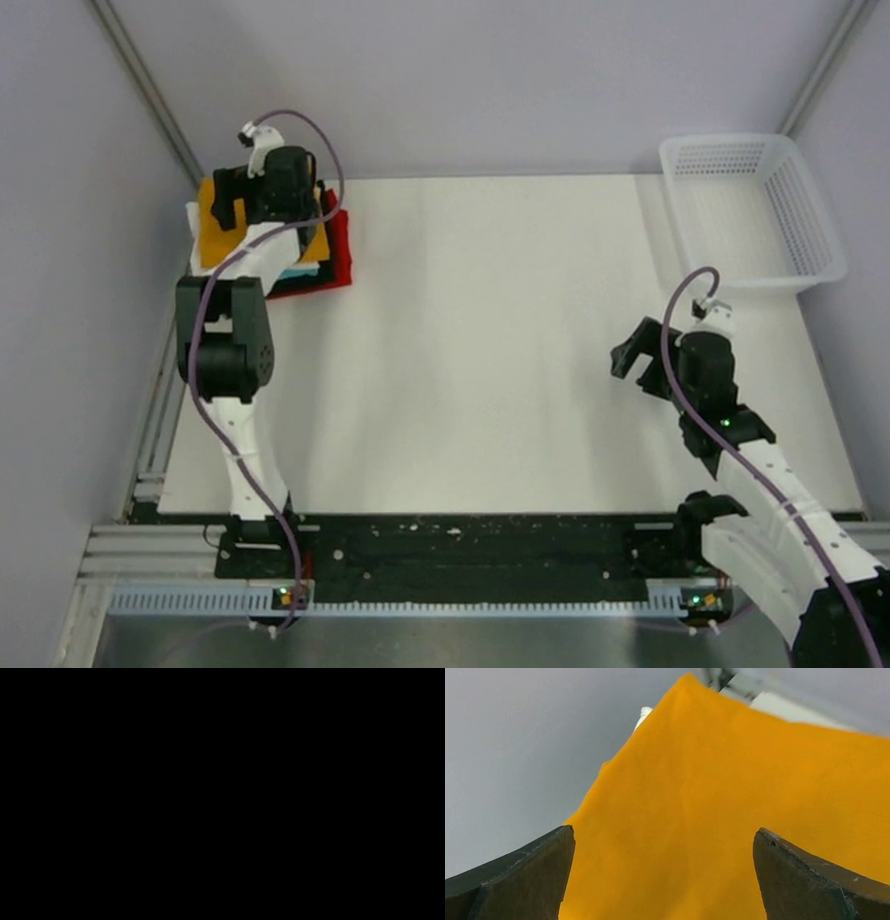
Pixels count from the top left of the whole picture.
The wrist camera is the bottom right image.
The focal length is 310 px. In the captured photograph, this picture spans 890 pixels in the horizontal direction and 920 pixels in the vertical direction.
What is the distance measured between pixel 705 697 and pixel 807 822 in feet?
0.466

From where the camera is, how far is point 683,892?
22.4 cm

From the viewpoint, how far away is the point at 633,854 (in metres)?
0.235

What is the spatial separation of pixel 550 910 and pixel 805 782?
203mm

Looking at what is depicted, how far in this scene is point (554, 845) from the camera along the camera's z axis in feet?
0.409

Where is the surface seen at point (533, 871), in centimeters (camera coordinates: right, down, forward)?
(-4.6, 2.7, 10.5)

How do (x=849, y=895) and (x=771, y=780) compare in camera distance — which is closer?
(x=849, y=895)

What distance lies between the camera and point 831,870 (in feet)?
0.308

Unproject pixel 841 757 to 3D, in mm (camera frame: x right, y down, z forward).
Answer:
(136, -29, 243)

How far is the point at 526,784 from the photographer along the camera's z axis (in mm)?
322

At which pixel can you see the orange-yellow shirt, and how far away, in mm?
(780, 782), 245 mm

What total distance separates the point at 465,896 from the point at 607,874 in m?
0.162

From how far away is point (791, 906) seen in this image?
10.4 cm

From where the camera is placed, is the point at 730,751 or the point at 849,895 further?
the point at 730,751

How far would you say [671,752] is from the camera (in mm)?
269

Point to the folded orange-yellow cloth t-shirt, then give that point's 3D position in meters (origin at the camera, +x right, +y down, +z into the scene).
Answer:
(795, 825), at (0.094, 0.024, 0.230)

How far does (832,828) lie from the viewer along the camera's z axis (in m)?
0.223

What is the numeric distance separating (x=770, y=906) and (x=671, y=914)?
0.357ft

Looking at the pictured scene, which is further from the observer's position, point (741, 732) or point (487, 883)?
point (741, 732)
